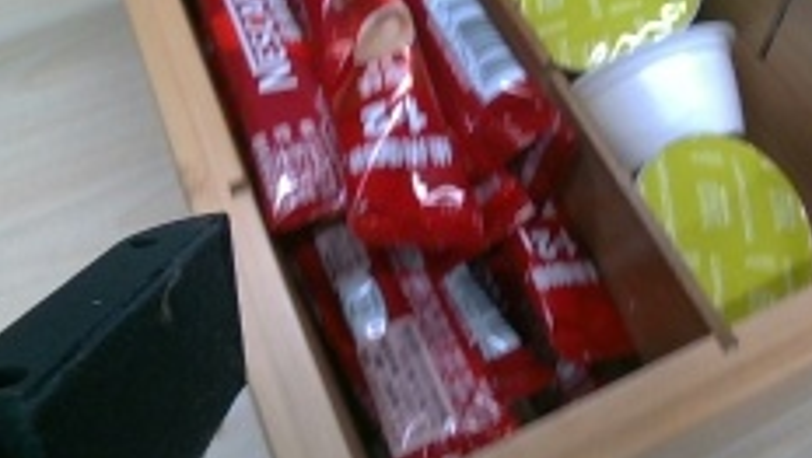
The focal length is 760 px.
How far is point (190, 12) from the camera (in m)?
0.19
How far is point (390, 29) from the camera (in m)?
0.16
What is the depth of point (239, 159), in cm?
15.9
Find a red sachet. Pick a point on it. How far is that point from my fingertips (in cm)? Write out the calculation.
Where the fingertips would meet: pixel (583, 253), depth ≈ 11.2 cm
Red sachet: pixel (260, 54), depth ≈ 16.9 cm
Forward = object depth - fingertip depth = 16.9 - 11.2 = 5.7 cm
Right of the fingertips ≈ -6.7 cm
Down from the fingertips ≈ -4.1 cm
Total distance = √(forward² + right² + down²) = √(5.7² + (-6.7)² + (-4.1)²) = 9.7 cm
